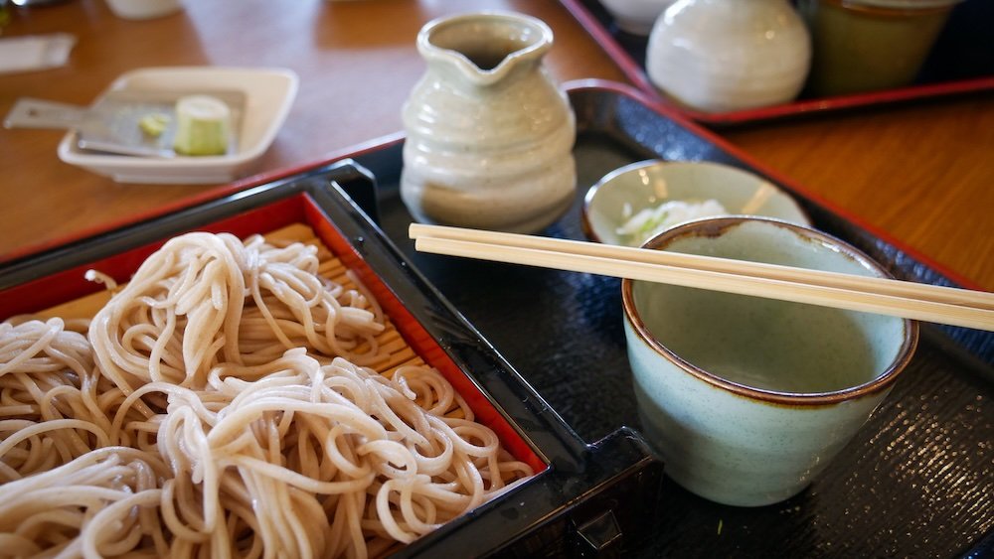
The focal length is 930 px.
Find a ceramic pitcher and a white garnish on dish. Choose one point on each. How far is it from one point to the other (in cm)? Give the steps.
Ceramic pitcher: pixel (488, 127), depth ≈ 34.5 cm
White garnish on dish: pixel (664, 218), depth ≈ 37.3 cm
Offset in the image plane ≈ 7.7 cm
Depth offset = 37.3 − 34.5 = 2.8 cm
Distance = √(offset in the image plane² + depth offset²) = √(7.7² + 2.8²) = 8.2 cm
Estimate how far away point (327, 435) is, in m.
0.259
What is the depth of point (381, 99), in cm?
51.1
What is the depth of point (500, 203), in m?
0.355
